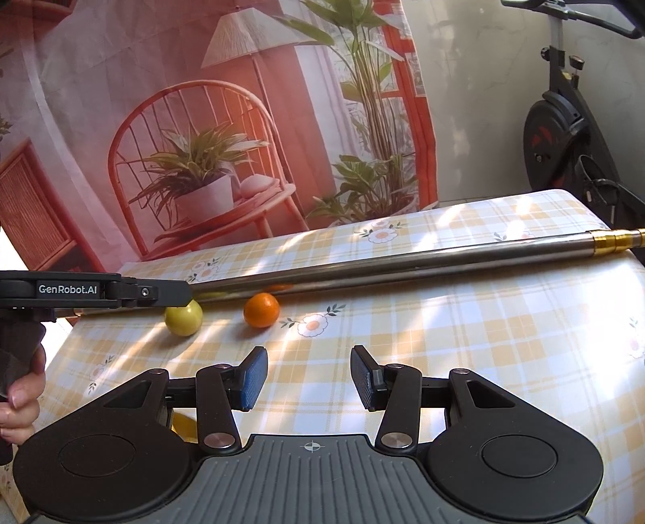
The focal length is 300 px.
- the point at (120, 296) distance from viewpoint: 15 centimeters.
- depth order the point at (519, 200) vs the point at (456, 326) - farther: The point at (519, 200).
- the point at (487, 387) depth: 7 centimeters.
